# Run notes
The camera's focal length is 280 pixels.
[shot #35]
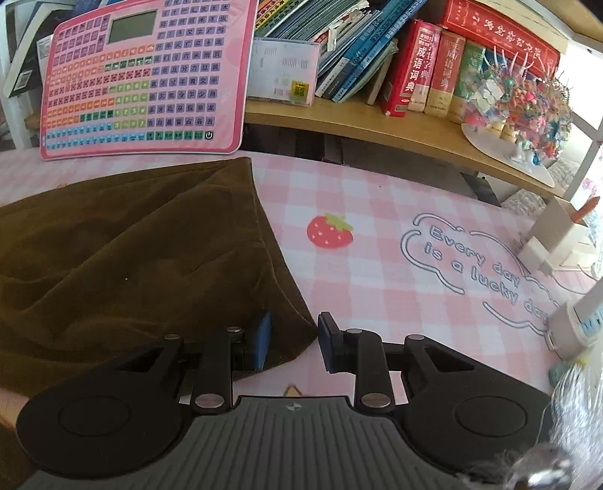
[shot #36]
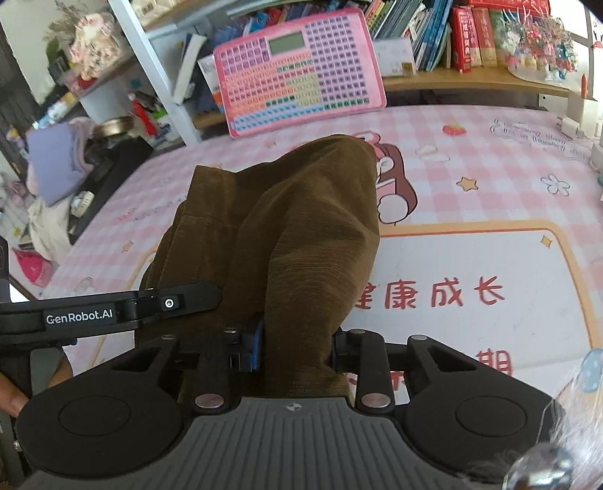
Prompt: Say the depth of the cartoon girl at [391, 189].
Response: 11.8 in.

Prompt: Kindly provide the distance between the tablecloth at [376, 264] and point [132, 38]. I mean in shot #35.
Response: 14.4 in.

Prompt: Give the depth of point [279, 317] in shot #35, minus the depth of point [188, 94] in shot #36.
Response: -15.3 in.

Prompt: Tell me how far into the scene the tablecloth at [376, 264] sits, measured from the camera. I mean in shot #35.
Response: 8.3 in.

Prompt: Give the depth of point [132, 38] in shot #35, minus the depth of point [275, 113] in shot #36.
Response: -10.8 in.

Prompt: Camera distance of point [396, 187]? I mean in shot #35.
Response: 11.3 in.

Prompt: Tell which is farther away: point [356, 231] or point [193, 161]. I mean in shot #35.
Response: Point [193, 161].

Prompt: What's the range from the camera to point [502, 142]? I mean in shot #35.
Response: 11.9 in.

